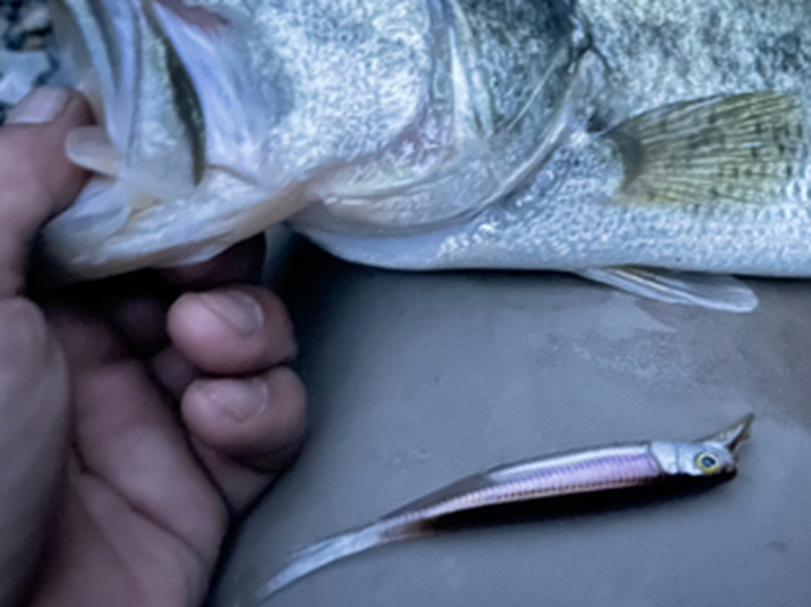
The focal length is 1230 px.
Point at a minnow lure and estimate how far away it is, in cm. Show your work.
Pixel: (515, 492)
Endpoints: (236, 600), (747, 430)
Size in the image = sqrt((747 - 236)^2 + (600 - 430)^2) = 539 px
Real size ≈ 11.9 cm
Distance from the camera = focal length * real size / size in the image = 1230 * 11.9 / 539 = 27.2 cm
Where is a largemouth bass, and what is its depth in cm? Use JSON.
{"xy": [494, 83], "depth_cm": 27.4}
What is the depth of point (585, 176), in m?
0.291
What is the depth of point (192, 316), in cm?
26.6
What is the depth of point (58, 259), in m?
0.258
